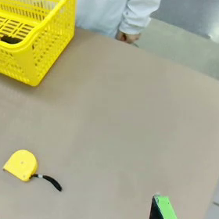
camera to the tape measure at (22, 163) distance pls
(in m) Just the number. Answer: 0.546
Is it pixel (134, 12) or pixel (171, 15) that's closer to the camera? Answer: pixel (134, 12)
Depth of pixel (216, 214) from the viewer? (in m) Just the number. Answer: 1.385
Which would the camera see as farther away: pixel (54, 60) or pixel (77, 181)? Answer: pixel (54, 60)
What depth would a depth sensor at the camera report for pixel (207, 22)? (in m) Just the number. Answer: 2.045
So how far away from us is pixel (113, 7) in this picture? (in m) Just the number. Answer: 0.770
What is the Euclidean distance between the tape measure at (22, 163) and pixel (54, 60)? (in m) Just the number. Answer: 0.266
